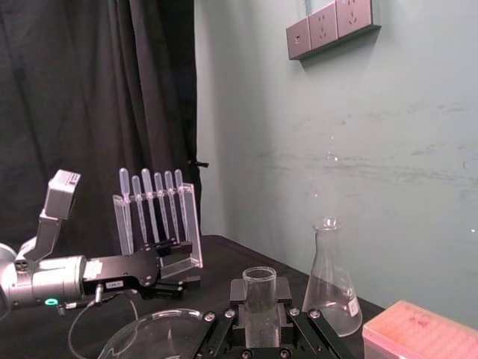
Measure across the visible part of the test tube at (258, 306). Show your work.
True size ~ 1.7 cm
Edge pixels: (244, 307), (277, 306)
Size in pixels = sqrt((277 - 244)**2 + (307 - 306)**2) = 33 px
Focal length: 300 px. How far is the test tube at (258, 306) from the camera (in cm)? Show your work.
Distance = focal length * true size / size in pixels = 300 * 1.7 / 33 = 15.5 cm
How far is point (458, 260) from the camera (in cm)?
58.8
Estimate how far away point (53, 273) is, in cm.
36.0
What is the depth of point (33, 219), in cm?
108.6
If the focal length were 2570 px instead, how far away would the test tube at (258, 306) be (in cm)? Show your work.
Distance = focal length * true size / size in pixels = 2570 * 1.7 / 33 = 132.4 cm
